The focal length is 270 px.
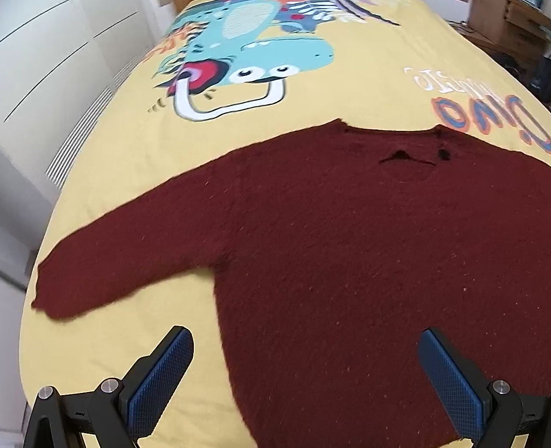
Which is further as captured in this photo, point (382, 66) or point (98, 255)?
point (382, 66)

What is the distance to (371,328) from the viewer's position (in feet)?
0.807

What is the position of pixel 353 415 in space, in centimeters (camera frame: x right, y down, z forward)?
(7.3, 18.7, 20.6)

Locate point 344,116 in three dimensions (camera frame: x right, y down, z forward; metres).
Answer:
(0.113, -0.186, 0.421)

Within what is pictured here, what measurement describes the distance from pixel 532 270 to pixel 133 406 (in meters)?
0.424

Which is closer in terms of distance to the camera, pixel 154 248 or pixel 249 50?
pixel 154 248

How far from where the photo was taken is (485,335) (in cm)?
20.9

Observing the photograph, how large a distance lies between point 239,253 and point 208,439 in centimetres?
22.1

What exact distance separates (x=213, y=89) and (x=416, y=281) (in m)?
0.553

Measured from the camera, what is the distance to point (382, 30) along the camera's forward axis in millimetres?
704

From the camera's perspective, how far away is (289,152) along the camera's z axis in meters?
0.372

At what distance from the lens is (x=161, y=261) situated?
0.320 meters

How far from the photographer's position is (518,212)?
0.270 meters

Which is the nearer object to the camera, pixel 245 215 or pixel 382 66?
pixel 245 215

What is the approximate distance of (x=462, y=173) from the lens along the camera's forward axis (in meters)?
0.319

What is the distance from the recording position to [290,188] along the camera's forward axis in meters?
0.343

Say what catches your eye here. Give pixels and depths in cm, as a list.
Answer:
- small dark red knitted sweater (346,253): 29.1 cm

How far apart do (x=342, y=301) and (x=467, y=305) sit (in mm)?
148
